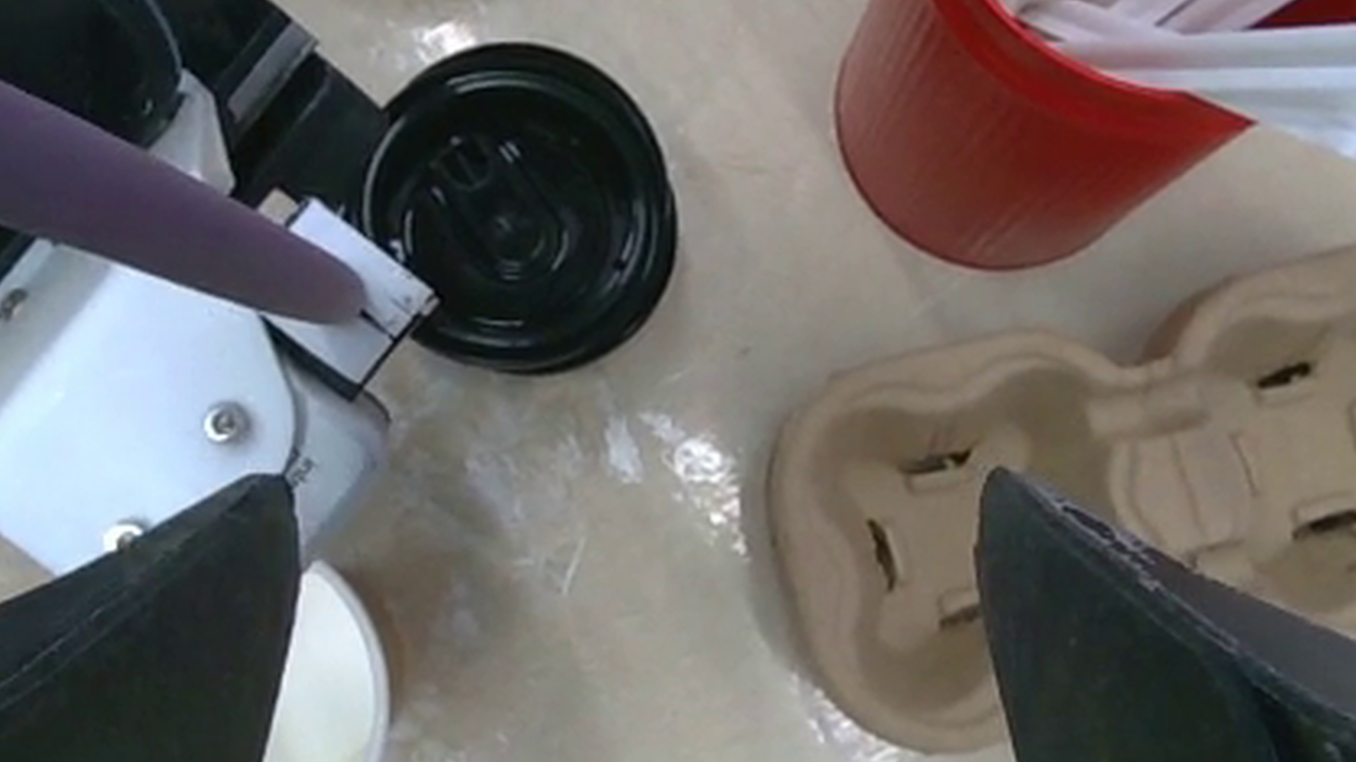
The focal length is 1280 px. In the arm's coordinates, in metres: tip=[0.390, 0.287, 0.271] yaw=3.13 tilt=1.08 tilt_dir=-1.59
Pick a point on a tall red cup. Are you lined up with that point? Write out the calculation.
Tall red cup: at (994, 150)
Spot straight below the gripper: (632, 570)
Error right in the picture ≈ 0.090 m
Error up in the picture ≈ 0.100 m
Picture right, in the arm's axes = (cos(yaw), sin(yaw)) = (cos(3.13), sin(3.13)) = (-1.000, 0.012)
Picture up, in the arm's axes = (-sin(yaw), cos(yaw)) = (-0.012, -1.000)
Move = error right * picture right + error up * picture up = 0.090 * (-1.000, 0.012) + 0.100 * (-0.012, -1.000) = (-0.091, -0.099) m
Target = tip + move = (0.390, 0.287) + (-0.091, -0.099) = (0.299, 0.188) m
Length of the move = sqrt((-0.091)^2 + (-0.099)^2) = 0.134 m
Lined up (within 0.02 m)? 0.134 >= 0.02, so no
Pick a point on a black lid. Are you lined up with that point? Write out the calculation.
Black lid: at (517, 189)
Spot straight below the gripper: (632, 570)
Error right in the picture ≈ -0.034 m
Error up in the picture ≈ 0.108 m
Picture right, in the arm's axes = (cos(yaw), sin(yaw)) = (cos(3.13), sin(3.13)) = (-1.000, 0.012)
Picture up, in the arm's axes = (-sin(yaw), cos(yaw)) = (-0.012, -1.000)
Move = error right * picture right + error up * picture up = -0.034 * (-1.000, 0.012) + 0.108 * (-0.012, -1.000) = (0.033, -0.108) m
Target = tip + move = (0.390, 0.287) + (0.033, -0.108) = (0.423, 0.179) m
Length of the move = sqrt(0.033^2 + (-0.108)^2) = 0.113 m
Lined up (within 0.02 m)? 0.113 >= 0.02, so no
